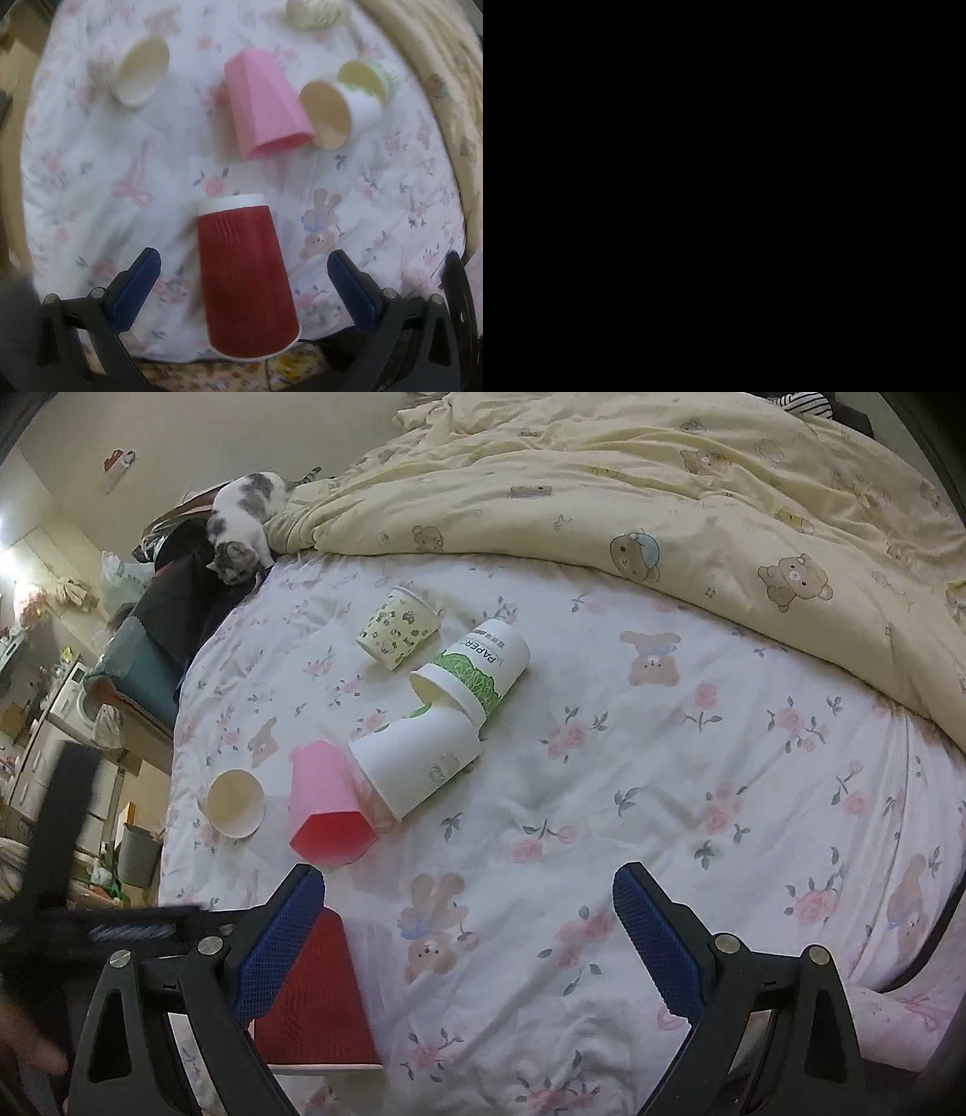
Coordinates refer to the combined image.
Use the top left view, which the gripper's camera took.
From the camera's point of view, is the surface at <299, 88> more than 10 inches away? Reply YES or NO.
NO
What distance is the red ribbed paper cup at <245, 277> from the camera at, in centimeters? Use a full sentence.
The red ribbed paper cup at <245, 277> sits 14.0 centimeters from the camera.
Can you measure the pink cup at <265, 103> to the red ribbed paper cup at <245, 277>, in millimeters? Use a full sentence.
The Euclidean distance from the pink cup at <265, 103> to the red ribbed paper cup at <245, 277> measures 133 millimeters.
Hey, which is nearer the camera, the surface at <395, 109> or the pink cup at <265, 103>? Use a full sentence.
Of the surface at <395, 109> and the pink cup at <265, 103>, the lower depth value goes to the pink cup at <265, 103>.
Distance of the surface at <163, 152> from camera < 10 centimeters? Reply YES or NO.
NO
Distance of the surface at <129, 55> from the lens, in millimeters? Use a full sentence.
Measured from the camera, the surface at <129, 55> is 111 millimeters away.
